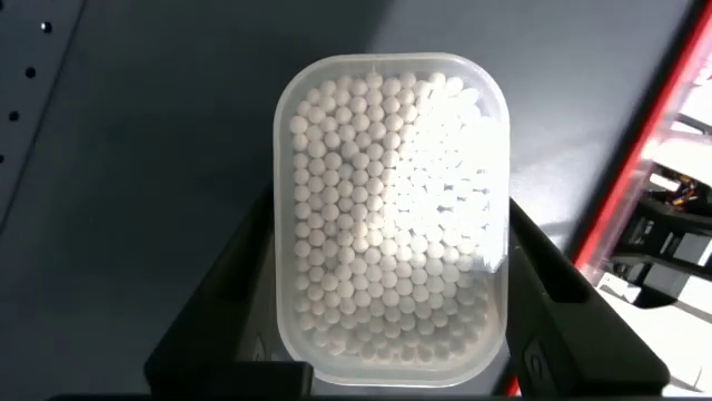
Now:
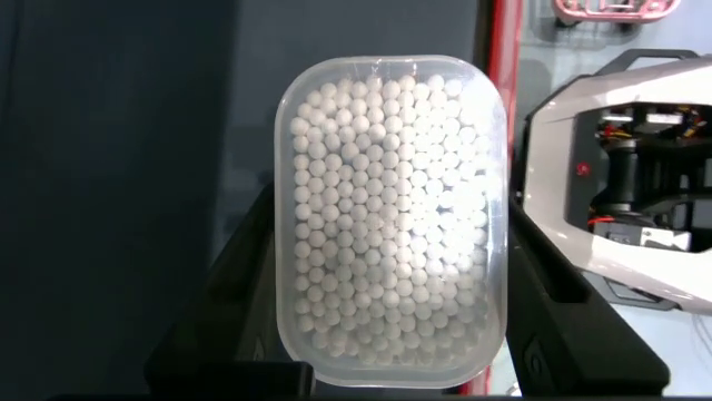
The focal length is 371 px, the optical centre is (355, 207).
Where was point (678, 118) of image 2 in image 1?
[675, 186]
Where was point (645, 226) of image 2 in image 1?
[607, 271]
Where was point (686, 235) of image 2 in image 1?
[638, 290]
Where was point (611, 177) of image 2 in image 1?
hidden
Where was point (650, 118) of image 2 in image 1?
[652, 177]
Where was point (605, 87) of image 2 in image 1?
hidden
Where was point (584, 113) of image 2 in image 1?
hidden
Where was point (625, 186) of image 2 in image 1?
hidden
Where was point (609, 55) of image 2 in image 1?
hidden
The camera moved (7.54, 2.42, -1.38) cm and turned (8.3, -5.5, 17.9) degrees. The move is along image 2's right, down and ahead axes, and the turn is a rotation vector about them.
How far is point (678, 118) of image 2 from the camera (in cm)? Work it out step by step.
In image 1: (675, 186)
Lens distortion: small
Without the rotation = (675, 186) rotated by (-8.3, 5.5, -17.9) degrees = (720, 129)
Shift in x = 720 - 678 = 42 px
Pixels from centre = 720 - 355 = 365 px
Depth = (focal length * move right - pixels from centre * move ahead) / shift = (371 * 7.54 - 365 * (-1.38)) / 42 = (2797.34 - (-503.7)) / 42 = 3301.04 / 42 = 78.6 cm
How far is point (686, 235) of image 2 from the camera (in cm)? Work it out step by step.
In image 1: (638, 290)
Lens distortion: small
Without the rotation = (638, 290) rotated by (-8.3, 5.5, -17.9) degrees = (730, 248)
Shift in x = 730 - 686 = 44 px
Pixels from centre = 730 - 355 = 375 px
Depth = (focal length * move right - pixels from centre * move ahead) / shift = (371 * 7.54 - 375 * (-1.38)) / 44 = (2797.34 - (-517.5)) / 44 = 3314.84 / 44 = 75.3 cm
